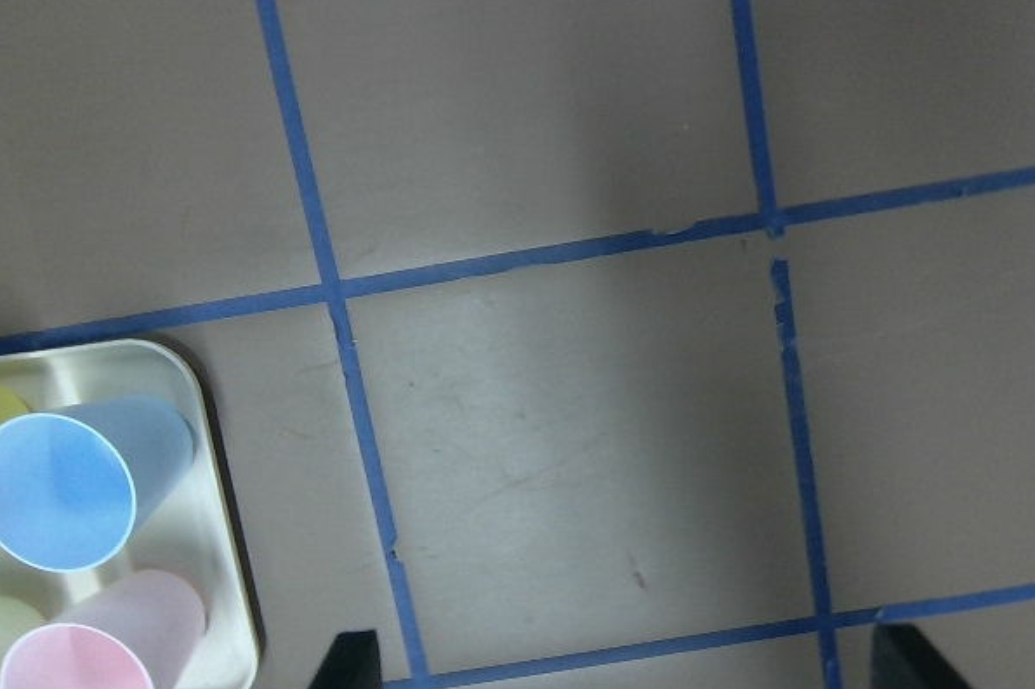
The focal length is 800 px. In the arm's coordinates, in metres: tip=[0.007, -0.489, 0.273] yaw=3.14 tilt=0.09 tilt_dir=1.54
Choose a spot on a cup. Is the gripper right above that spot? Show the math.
Cup: pixel (85, 469)
Going straight down, the gripper lands at: (583, 359)
Offset right in the picture ≈ -0.243 m
Offset up in the picture ≈ -0.041 m
Picture right, in the arm's axes = (cos(yaw), sin(yaw)) = (cos(3.14), sin(3.14)) = (-1.000, 0.002)
Picture up, in the arm's axes = (-sin(yaw), cos(yaw)) = (-0.002, -1.000)
Move = offset right × picture right + offset up × picture up = -0.243 × (-1.000, 0.002) + (-0.041) × (-0.002, -1.000) = (0.243, 0.041) m
New position = tip + move = (0.007, -0.489) + (0.243, 0.041) = (0.250, -0.448) m
Distance to move = √(0.243² + 0.041²) = 0.246 m
Lined up (within 0.02 m)? 0.246 ≥ 0.02, so no
